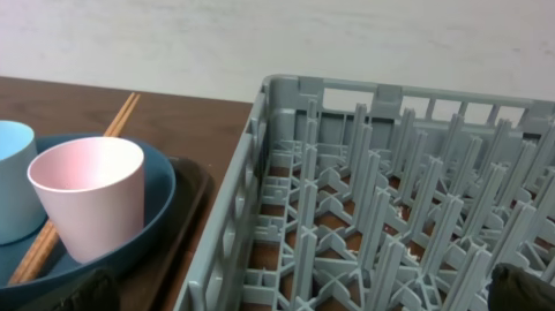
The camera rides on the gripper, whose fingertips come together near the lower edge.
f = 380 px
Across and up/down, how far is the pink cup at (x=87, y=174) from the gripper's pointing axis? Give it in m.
Left 0.172 meters / down 0.065 meters.
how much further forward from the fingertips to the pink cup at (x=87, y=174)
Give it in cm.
About 20.1 centimeters.
